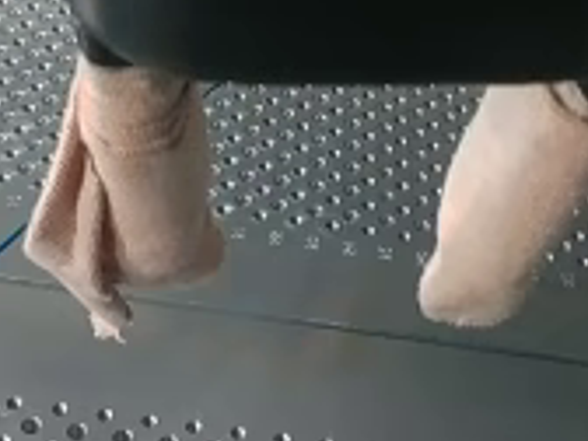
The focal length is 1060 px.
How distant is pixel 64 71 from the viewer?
63.9cm

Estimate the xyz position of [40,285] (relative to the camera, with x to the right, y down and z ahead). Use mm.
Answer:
(-124, 32, 519)

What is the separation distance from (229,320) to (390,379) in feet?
0.27

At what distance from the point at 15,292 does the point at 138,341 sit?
0.07 metres

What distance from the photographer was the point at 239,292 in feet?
1.76

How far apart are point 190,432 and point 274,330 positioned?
0.228 feet

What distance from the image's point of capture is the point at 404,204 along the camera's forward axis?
601mm

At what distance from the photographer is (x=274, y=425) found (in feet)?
1.58

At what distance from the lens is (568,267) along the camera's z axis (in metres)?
0.58

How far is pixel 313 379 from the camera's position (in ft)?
1.65

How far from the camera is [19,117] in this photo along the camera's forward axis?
60.3 centimetres

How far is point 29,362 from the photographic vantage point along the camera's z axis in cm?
48.7

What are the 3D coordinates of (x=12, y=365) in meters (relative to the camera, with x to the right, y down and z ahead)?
(-0.128, 0.066, 0.484)

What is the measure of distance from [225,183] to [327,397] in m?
0.15

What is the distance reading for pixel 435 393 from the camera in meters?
0.51

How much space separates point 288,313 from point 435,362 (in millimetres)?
76

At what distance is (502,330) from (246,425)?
14.7 cm

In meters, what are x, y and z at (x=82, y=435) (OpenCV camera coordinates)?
(-0.093, 0.095, 0.470)
